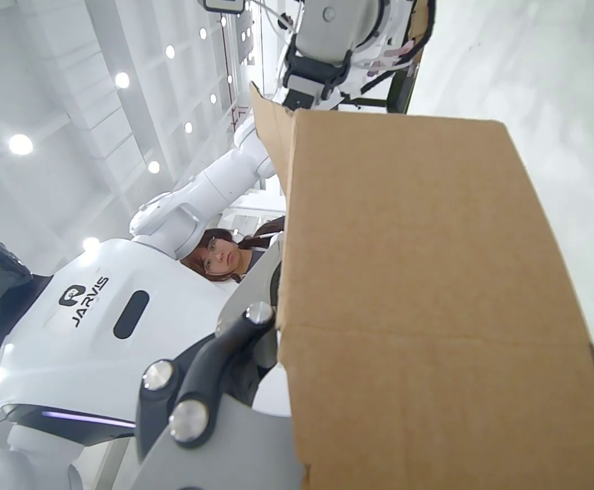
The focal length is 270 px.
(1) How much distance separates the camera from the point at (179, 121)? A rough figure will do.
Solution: The point at (179, 121) has a depth from the camera of 5611 mm.
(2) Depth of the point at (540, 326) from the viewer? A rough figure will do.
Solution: The depth at the point at (540, 326) is 61 mm.
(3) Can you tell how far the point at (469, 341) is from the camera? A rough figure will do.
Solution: The point at (469, 341) is at a depth of 58 mm.
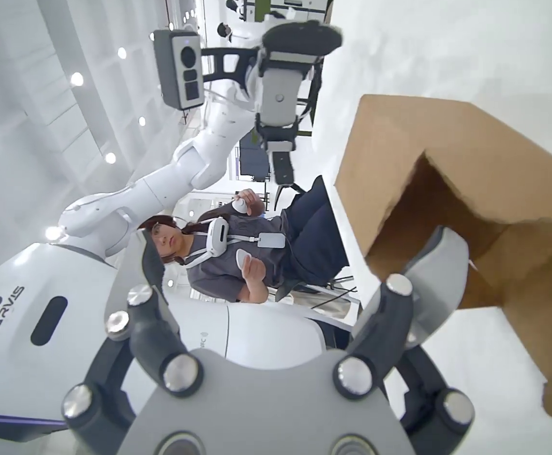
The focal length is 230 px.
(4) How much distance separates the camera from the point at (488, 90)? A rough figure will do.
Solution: The point at (488, 90) has a depth from the camera of 131 mm.
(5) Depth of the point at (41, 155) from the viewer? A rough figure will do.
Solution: The depth at the point at (41, 155) is 3551 mm.
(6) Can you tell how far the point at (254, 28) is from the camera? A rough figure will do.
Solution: The point at (254, 28) is at a depth of 266 mm.
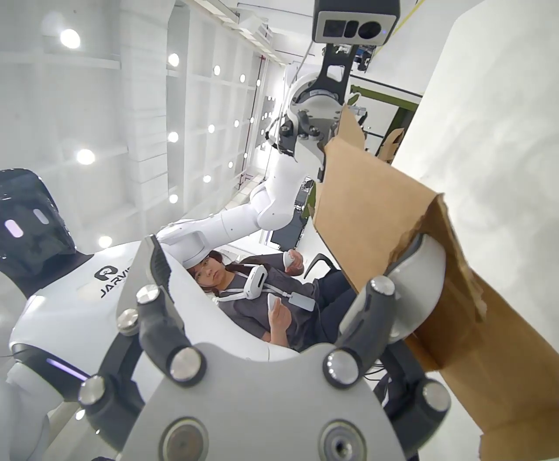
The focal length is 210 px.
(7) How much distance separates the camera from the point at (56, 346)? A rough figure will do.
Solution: The point at (56, 346) has a depth from the camera of 268 mm.
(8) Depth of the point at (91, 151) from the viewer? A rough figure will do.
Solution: The depth at the point at (91, 151) is 3634 mm.
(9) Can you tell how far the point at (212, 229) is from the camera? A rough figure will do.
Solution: The point at (212, 229) is at a depth of 573 mm.
